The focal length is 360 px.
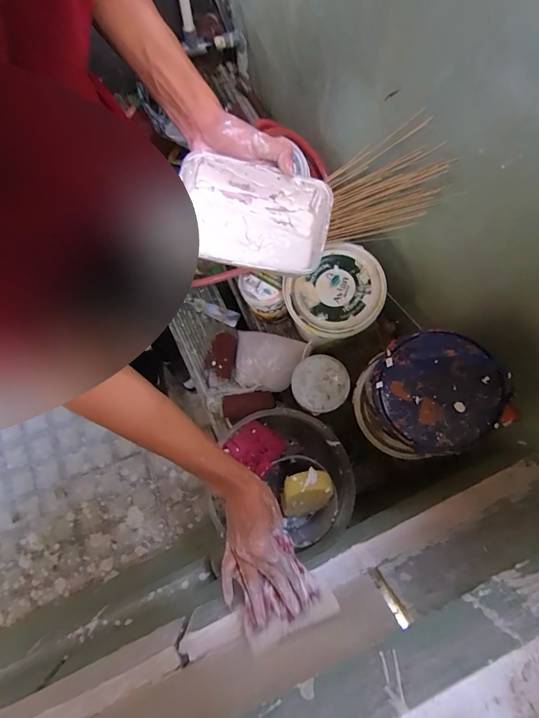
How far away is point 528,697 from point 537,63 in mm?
506

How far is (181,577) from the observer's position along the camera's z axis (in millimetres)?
783

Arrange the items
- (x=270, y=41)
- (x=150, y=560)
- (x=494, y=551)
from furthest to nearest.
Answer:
(x=150, y=560) → (x=270, y=41) → (x=494, y=551)

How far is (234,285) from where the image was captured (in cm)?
89.0

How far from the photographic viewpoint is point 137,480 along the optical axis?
1.314 metres

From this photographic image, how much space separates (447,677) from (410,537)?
0.294 meters

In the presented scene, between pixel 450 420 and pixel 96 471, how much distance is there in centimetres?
127.5

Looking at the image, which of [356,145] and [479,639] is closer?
[479,639]

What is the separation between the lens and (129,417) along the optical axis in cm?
41.8

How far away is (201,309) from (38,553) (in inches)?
44.12

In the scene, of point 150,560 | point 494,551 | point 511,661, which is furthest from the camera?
point 150,560

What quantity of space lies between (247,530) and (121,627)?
0.533 metres

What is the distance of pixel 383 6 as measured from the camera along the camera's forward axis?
17.97 inches

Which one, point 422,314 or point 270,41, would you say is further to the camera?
point 270,41

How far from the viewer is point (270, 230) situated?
0.427 m

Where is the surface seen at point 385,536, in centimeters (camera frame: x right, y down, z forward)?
(17.3, 26.5, 54.0)

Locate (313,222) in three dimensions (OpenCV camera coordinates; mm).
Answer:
(52, -163, 431)

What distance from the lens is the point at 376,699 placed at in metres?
0.263

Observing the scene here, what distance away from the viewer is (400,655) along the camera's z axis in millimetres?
292

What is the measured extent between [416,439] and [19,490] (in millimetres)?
1455

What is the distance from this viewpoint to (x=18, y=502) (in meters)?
1.318

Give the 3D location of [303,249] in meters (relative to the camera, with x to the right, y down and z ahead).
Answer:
(0.040, -0.128, 0.423)

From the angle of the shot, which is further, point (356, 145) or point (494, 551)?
point (356, 145)
